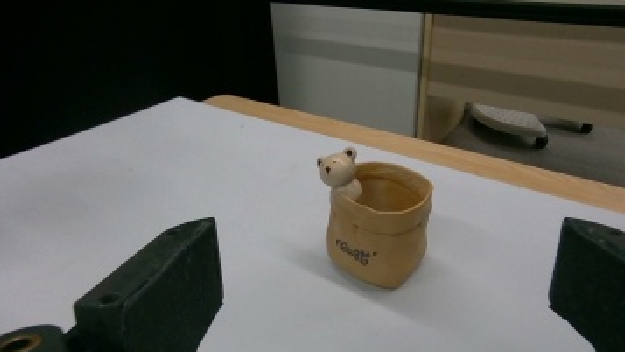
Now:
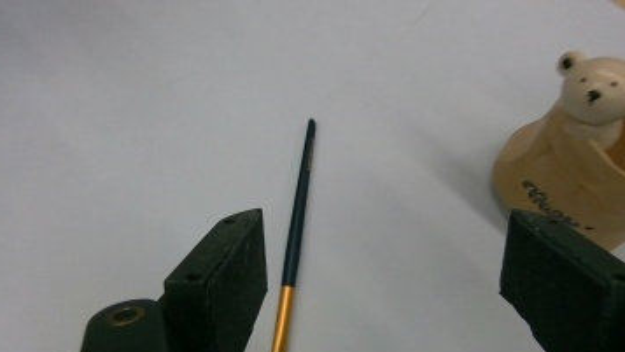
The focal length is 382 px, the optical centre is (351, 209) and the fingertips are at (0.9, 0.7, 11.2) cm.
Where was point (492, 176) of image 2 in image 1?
[328, 252]
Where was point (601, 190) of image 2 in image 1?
[361, 222]
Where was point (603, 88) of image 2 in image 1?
[330, 165]
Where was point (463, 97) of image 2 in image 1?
[309, 218]
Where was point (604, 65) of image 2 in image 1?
[332, 157]
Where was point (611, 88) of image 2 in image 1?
[333, 164]
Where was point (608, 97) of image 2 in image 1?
[333, 168]
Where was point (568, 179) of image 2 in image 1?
[347, 225]
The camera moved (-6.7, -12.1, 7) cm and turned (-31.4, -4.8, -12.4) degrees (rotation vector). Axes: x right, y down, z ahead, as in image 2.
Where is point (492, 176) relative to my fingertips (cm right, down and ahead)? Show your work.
In image 1: (328, 252)
Lens distortion: small
With the camera's turn undone = (328, 252) rotated by (31.4, 4.8, 12.4) degrees = (375, 30)
Disparity in y = 30 − 176 = -146 px
Pixels from centre = 30 − 209 = -179 px
Depth = (focal length × move down − pixels from centre × move ahead) / disparity = (382 × (-12.1) − (-179) × 7) / (-146) = (-4622.2 − (-1253)) / (-146) = -3369.2 / (-146) = 23.1 cm
Right of the camera = (x − centre x) × depth / focal length = (492 − 351) × 23.1 / 382 = 8.5 cm
Down from the camera = (y − centre y) × depth / focal length = (176 − 209) × 23.1 / 382 = -2.0 cm
Offset = (right, down, depth) − fingertips = (8.5, -2.0, 23.1) − (0.9, 0.7, 11.2) = (7.6, -2.7, 11.9) cm
Between the fingers? no
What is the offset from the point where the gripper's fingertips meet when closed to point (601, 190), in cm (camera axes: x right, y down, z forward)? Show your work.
In image 1: (361, 222)
Lens distortion: small
With the camera's turn undone = (361, 222) rotated by (31.4, 4.8, 12.4) degrees = (420, 1)
Disparity in y = 1 − 190 = -189 px
Pixels from centre = 1 − 209 = -208 px
Depth = (focal length × move down − pixels from centre × move ahead) / disparity = (382 × (-12.1) − (-208) × 7) / (-189) = (-4622.2 − (-1456)) / (-189) = -3166.2 / (-189) = 16.8 cm
Right of the camera ≈ 11.2 cm
Down from the camera ≈ -0.9 cm
Offset = (right, down, depth) − fingertips = (11.2, -0.9, 16.8) − (0.9, 0.7, 11.2) = (10.3, -1.6, 5.6) cm
Between the fingers? no
